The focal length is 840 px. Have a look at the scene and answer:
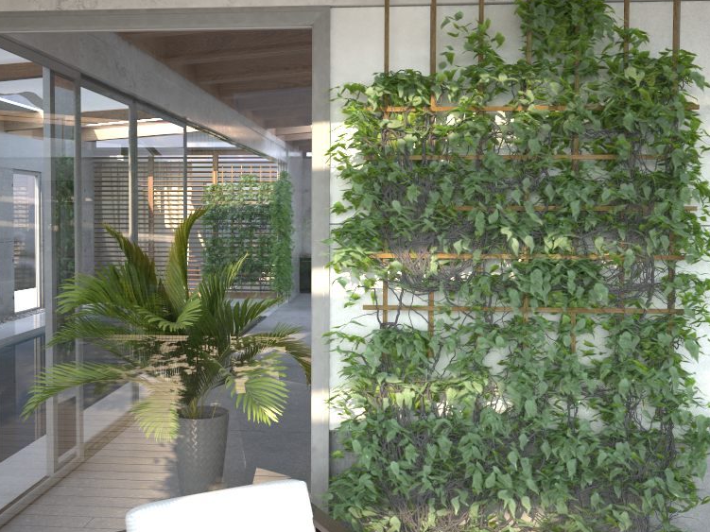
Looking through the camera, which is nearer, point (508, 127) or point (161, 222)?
point (508, 127)

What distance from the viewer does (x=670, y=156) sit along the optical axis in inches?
136

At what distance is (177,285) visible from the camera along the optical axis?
152 inches

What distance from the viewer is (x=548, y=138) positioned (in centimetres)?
357

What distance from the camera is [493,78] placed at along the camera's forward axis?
11.3 ft

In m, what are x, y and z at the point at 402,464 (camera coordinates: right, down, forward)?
(0.20, 0.85, 3.61)

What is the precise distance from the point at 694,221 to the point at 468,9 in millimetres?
1321

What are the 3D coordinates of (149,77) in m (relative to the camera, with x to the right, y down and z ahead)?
(-0.94, -0.87, 3.79)

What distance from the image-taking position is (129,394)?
389 centimetres

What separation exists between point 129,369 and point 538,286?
1.89 meters

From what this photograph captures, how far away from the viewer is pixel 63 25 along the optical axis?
148 inches

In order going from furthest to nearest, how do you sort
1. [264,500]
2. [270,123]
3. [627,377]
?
[270,123], [627,377], [264,500]

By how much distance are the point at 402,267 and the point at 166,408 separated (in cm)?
131

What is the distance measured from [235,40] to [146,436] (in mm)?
1877

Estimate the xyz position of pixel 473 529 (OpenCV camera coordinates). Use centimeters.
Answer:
(51, 113, 366)

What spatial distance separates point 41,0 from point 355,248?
6.04ft

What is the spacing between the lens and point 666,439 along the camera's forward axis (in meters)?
3.62

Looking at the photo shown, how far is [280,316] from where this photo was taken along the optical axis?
3.83 meters

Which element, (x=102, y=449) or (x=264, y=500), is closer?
(x=264, y=500)

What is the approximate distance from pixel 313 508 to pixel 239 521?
13.4 inches

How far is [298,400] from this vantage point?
12.6 feet

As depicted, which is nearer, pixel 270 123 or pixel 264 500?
pixel 264 500

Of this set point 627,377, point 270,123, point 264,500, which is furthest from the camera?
point 270,123
